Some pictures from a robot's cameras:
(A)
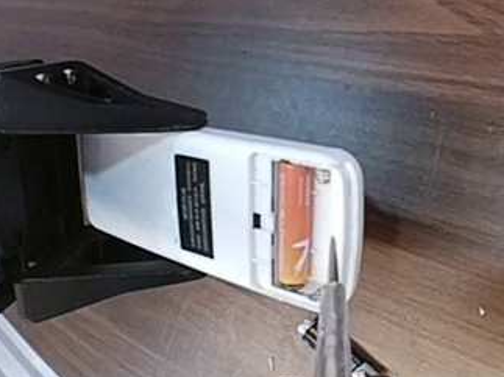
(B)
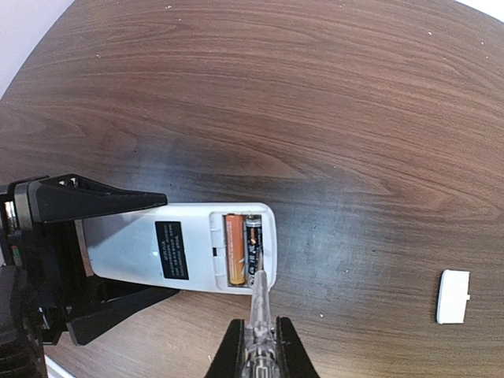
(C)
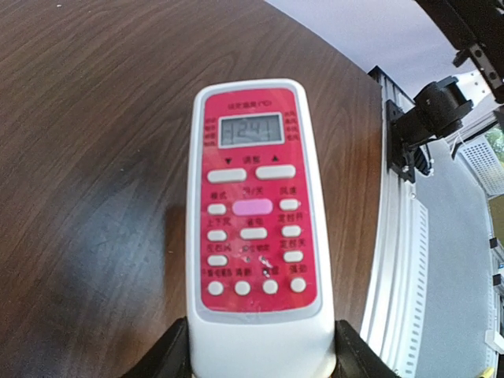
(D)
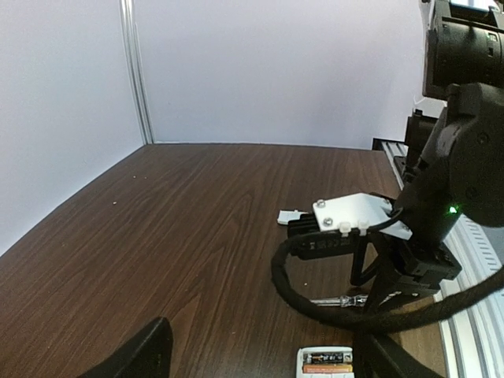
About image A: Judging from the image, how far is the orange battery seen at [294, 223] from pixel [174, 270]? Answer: 5.9 cm
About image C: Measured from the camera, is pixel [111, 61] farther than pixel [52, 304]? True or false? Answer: true
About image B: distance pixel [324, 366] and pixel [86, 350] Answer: 23.0 cm
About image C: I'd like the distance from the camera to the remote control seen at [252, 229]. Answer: 9.4 cm
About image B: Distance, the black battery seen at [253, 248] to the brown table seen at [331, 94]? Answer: 19.6 cm
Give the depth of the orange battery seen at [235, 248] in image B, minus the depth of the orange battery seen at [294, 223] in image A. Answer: -2.3 cm
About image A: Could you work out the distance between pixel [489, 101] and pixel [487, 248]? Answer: 6.2 cm
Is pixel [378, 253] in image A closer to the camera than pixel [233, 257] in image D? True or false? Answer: true
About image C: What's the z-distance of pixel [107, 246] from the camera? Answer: 17.8 cm
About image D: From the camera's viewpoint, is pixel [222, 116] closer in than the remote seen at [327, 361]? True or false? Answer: false
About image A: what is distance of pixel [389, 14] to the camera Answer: 23.7 cm
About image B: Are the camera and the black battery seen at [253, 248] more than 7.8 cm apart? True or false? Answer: true
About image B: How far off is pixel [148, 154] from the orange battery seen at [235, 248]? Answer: 16.8 cm
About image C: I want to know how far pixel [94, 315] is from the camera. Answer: 15.4 cm
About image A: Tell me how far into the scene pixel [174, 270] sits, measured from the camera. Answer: 20.3 cm
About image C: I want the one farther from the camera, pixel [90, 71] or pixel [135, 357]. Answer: pixel [90, 71]
